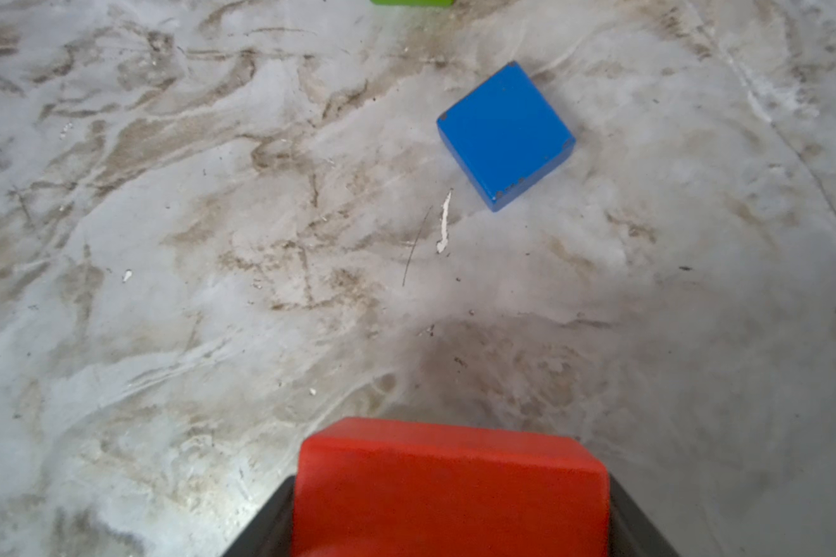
How wide should I open the fingers to get around the dark blue cube, in millimeters? Something like 30mm.
The dark blue cube is how far from the camera, in millimeters? About 123mm.
